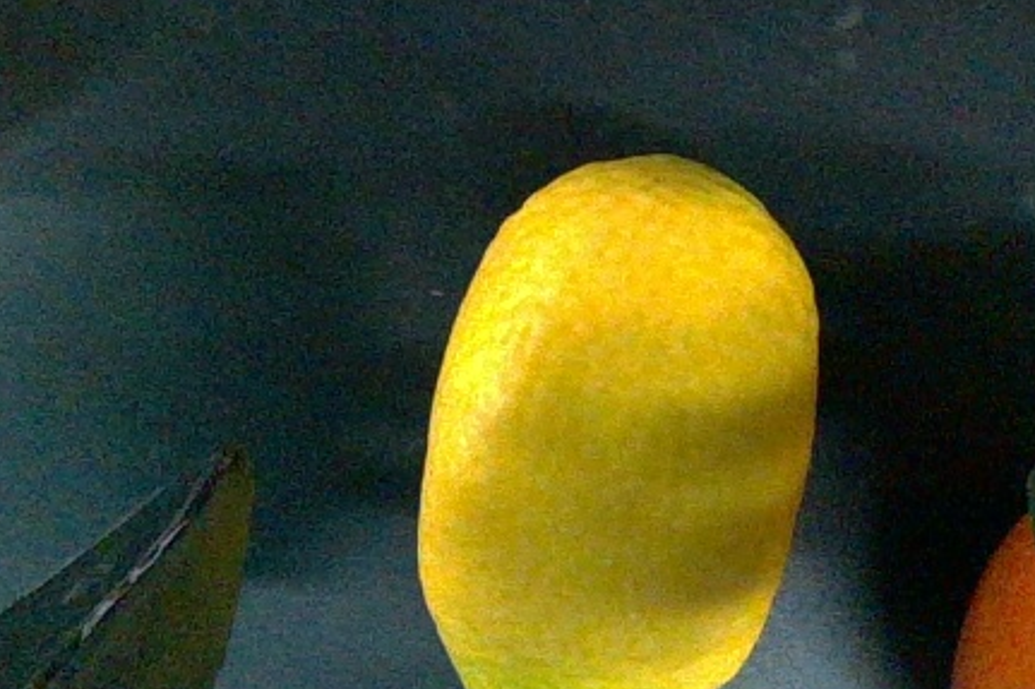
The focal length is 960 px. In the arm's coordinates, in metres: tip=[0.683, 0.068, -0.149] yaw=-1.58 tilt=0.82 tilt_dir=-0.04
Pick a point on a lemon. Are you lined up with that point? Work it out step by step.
Lemon: at (615, 452)
Going straight down, the gripper lands at: (619, 491)
Error right in the picture ≈ 0.000 m
Error up in the picture ≈ 0.004 m
Picture right, in the arm's axes = (cos(yaw), sin(yaw)) = (cos(-1.58), sin(-1.58)) = (-0.009, -1.000)
Picture up, in the arm's axes = (-sin(yaw), cos(yaw)) = (1.000, -0.009)
Move = error right * picture right + error up * picture up = 0.000 * (-0.009, -1.000) + 0.004 * (1.000, -0.009) = (0.004, 0.000) m
Target = tip + move = (0.683, 0.068) + (0.004, 0.000) = (0.687, 0.068) m
Length of the move = sqrt(0.004^2 + 0.000^2) = 0.004 m
Lined up (within 0.02 m)? 0.004 < 0.02, so yes
